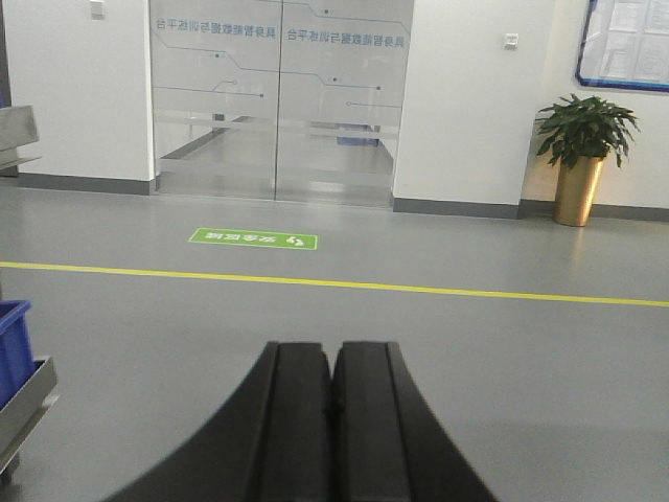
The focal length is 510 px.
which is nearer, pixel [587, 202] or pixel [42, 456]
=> Pixel [42, 456] sits closer.
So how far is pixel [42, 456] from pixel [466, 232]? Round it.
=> 2.8 metres
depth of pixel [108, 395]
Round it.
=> It's roughly 1.6 metres from the lens.
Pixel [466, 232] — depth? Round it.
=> Its depth is about 3.5 metres.
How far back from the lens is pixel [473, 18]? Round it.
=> Approximately 3.5 metres.
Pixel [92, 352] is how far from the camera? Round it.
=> Pixel [92, 352] sits about 1.8 metres away.
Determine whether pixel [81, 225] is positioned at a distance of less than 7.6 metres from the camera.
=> Yes.
